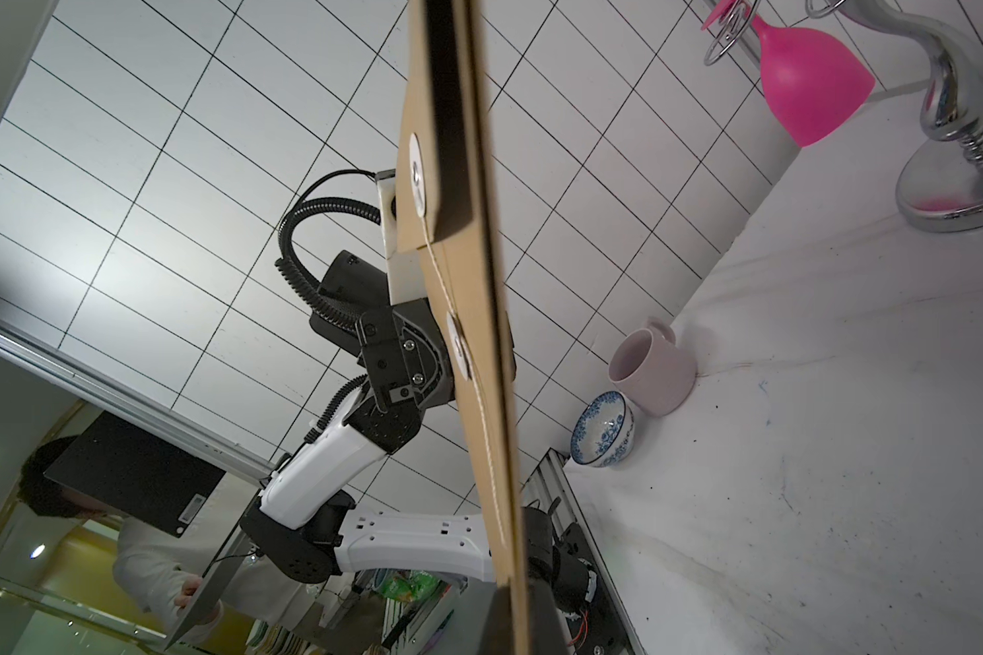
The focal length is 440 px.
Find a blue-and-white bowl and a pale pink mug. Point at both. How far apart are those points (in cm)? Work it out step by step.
Blue-and-white bowl: at (607, 425), depth ~ 72.4 cm
Pale pink mug: at (651, 367), depth ~ 62.5 cm
Offset in the image plane ~ 10.1 cm
Depth offset = 72.4 - 62.5 = 9.9 cm
Total distance = sqrt(offset in the image plane**2 + depth offset**2) = sqrt(10.1**2 + 9.9**2) = 14.1 cm
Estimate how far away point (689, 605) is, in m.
0.465
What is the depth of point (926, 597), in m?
0.316
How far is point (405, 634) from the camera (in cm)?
97.1
